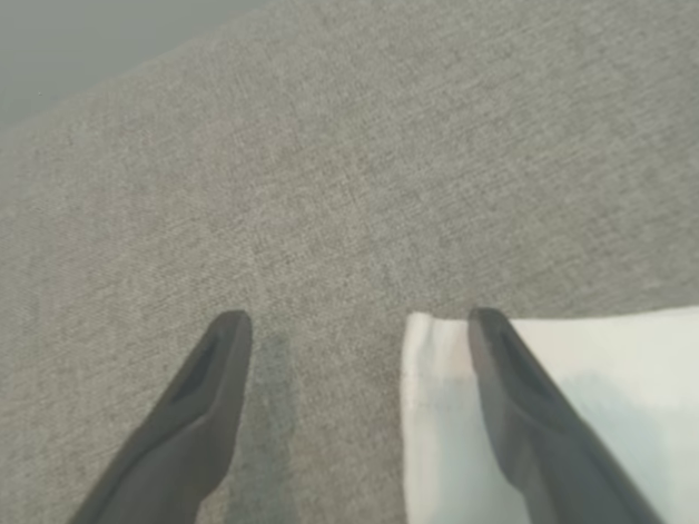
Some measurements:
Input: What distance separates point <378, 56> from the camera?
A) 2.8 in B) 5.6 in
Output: B
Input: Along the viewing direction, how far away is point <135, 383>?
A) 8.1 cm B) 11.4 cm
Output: B
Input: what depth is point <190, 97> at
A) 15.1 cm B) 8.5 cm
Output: A
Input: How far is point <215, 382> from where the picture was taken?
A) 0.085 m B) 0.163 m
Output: A
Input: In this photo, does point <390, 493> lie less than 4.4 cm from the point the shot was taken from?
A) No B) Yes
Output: A
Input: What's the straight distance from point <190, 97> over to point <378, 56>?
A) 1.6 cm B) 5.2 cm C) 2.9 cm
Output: B
